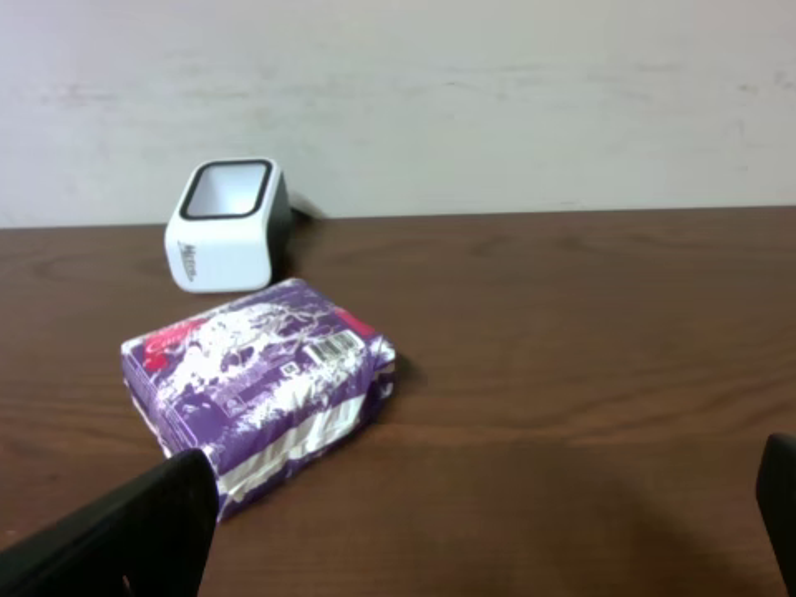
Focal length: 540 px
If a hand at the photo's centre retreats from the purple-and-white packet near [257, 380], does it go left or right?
right
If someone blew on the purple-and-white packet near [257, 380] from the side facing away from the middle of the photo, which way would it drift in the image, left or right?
right
